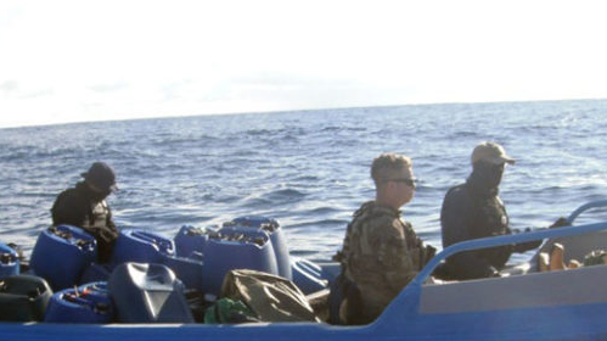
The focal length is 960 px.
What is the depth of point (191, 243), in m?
6.855
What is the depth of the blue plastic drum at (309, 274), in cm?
668.4
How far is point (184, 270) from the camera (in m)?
6.375
